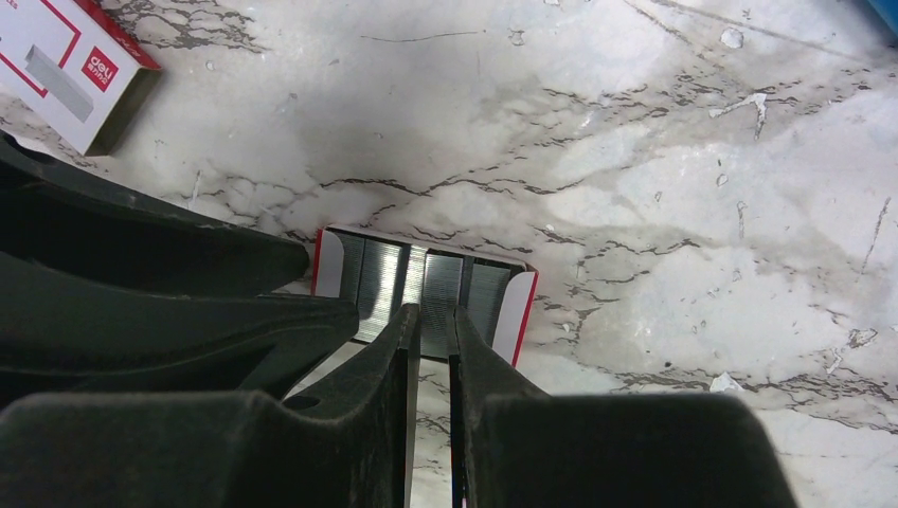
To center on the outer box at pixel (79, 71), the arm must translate left.
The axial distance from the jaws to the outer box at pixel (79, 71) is 0.057 m.
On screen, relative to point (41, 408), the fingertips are higher.
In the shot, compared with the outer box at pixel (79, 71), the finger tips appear lower.
